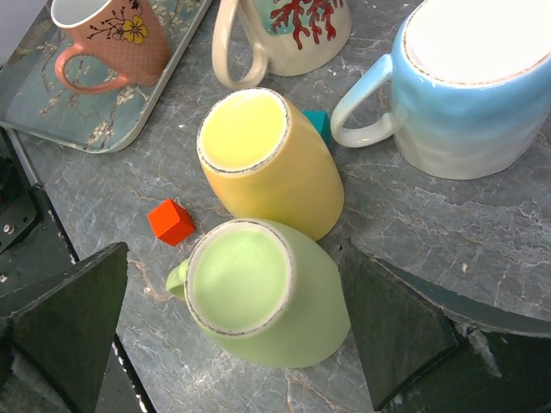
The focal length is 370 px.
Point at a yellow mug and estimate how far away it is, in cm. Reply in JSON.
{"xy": [278, 172], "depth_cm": 19.8}
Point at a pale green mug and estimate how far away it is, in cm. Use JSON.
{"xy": [278, 310], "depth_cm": 16.1}
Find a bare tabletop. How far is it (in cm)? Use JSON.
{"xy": [477, 258], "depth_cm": 22.7}
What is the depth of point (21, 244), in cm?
39.6
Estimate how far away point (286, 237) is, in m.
0.175
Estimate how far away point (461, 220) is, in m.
0.238
